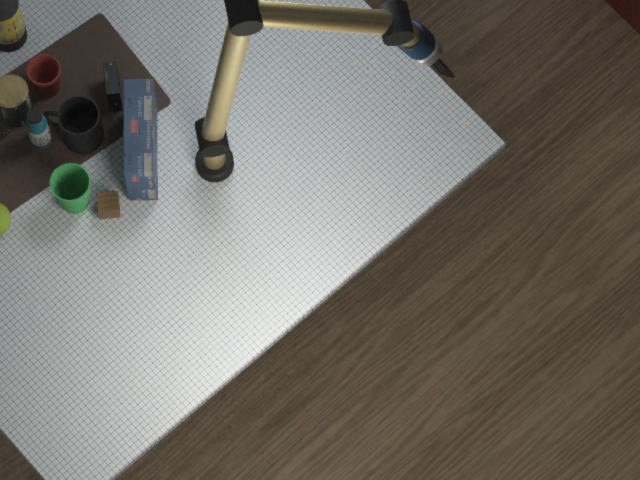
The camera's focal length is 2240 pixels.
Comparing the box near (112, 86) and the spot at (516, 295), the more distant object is the spot at (516, 295).
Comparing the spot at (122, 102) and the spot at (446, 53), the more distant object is the spot at (446, 53).
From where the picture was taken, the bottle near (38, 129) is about 4.5 metres away.
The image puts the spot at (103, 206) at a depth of 4.5 metres.
